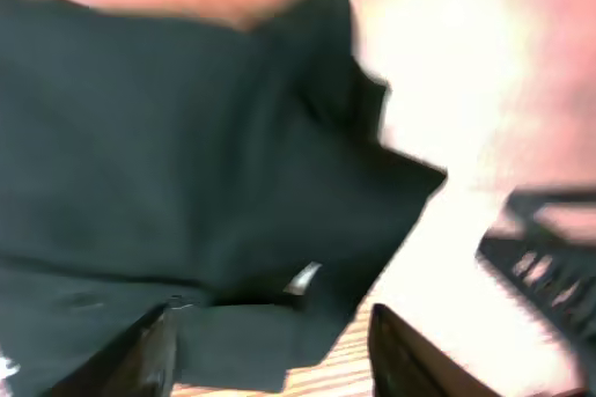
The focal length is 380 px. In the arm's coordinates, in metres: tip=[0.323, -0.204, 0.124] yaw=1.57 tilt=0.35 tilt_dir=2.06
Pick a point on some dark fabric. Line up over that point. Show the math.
Dark fabric: pixel (190, 171)
Where the gripper would land: (203, 183)
Error right in the image ~ -0.007 m
Error up in the image ~ 0.007 m
Image right, in the arm's axes = (cos(yaw), sin(yaw)) = (cos(1.57), sin(1.57)) = (0.001, 1.000)
Image up, in the arm's axes = (-sin(yaw), cos(yaw)) = (-1.000, 0.001)
Move = error right * image right + error up * image up = -0.007 * (0.001, 1.000) + 0.007 * (-1.000, 0.001) = (-0.007, -0.007) m
Goal = tip + move = (0.323, -0.204) + (-0.007, -0.007) = (0.316, -0.211) m
Distance to move = sqrt((-0.007)**2 + (-0.007)**2) = 0.010 m
Lined up already (within 0.02 m)? 0.010 < 0.02, so yes
